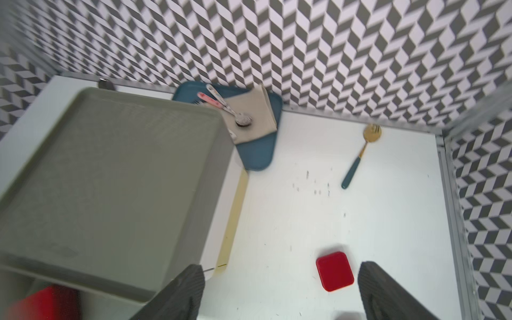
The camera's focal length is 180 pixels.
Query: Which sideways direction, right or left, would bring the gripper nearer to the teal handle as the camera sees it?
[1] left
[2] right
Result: 2
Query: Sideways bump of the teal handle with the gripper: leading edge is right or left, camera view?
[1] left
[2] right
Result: 2
